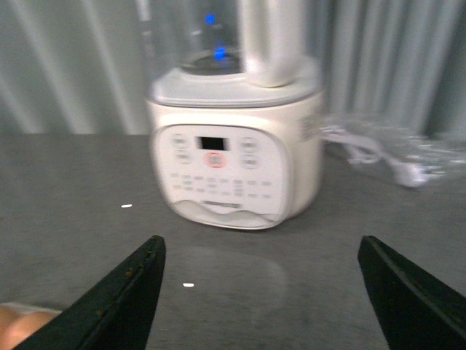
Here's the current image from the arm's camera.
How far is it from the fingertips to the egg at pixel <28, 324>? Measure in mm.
238 millimetres, roughly.
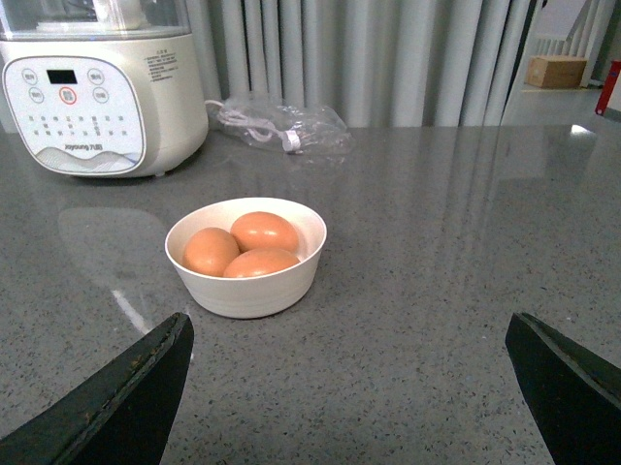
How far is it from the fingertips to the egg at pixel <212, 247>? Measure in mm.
199 millimetres, roughly.
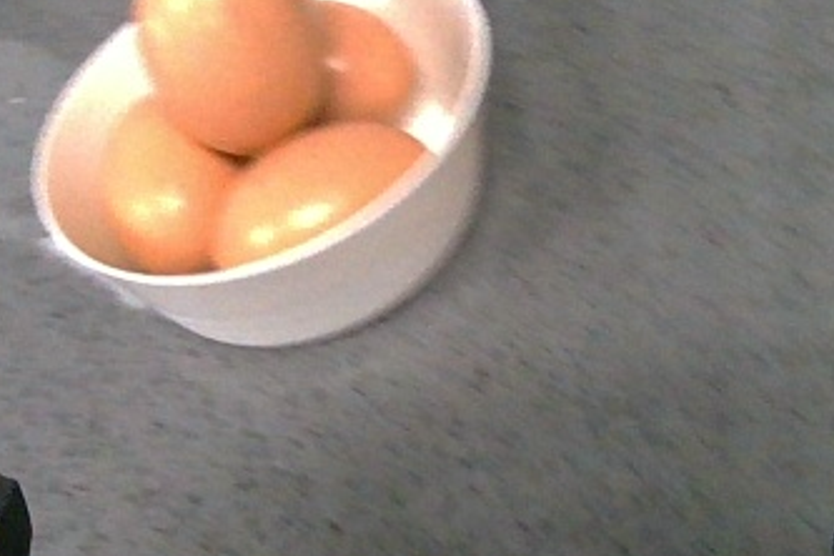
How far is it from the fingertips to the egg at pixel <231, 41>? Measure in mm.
146 millimetres, roughly.
